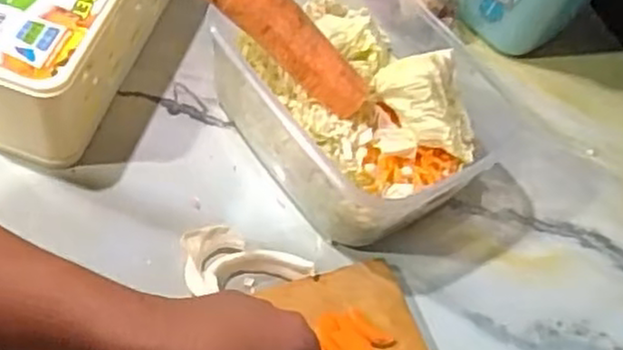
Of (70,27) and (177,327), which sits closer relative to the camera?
(177,327)

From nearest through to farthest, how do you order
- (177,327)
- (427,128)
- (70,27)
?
1. (177,327)
2. (70,27)
3. (427,128)

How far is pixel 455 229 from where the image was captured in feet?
1.747

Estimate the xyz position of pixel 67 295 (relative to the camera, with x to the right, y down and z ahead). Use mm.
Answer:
(-115, 57, 323)

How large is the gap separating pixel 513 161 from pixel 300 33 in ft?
0.650

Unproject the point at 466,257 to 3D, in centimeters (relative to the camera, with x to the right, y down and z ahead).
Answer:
(10.2, 5.7, 52.4)

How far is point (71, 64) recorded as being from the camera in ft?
1.424

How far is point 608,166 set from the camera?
0.589m

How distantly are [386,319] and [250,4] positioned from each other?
21.5 centimetres

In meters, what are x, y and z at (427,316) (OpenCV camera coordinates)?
(0.072, 0.093, 0.493)

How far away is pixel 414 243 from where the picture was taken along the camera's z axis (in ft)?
1.701

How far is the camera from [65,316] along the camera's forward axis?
319mm

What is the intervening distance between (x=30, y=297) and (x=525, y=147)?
39.5 cm

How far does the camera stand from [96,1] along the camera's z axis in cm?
46.3

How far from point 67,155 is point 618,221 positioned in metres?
0.394

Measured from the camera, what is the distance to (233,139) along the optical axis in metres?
0.537

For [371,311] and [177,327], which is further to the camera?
[371,311]

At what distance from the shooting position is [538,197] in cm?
56.2

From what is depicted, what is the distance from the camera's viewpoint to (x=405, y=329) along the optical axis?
467 millimetres

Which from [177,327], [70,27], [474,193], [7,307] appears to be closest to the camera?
[7,307]

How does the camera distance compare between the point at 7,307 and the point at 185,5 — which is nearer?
the point at 7,307

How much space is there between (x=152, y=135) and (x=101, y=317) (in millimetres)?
222

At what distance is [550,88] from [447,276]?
197 mm
